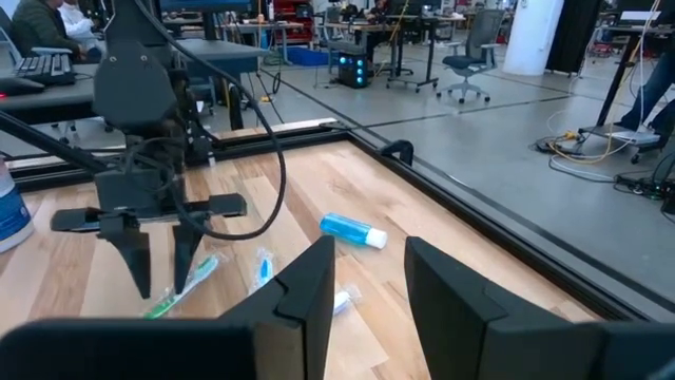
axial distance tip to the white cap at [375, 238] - 30.2 cm.
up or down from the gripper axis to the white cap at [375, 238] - Down.
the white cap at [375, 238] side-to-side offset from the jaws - 3.9 cm right.
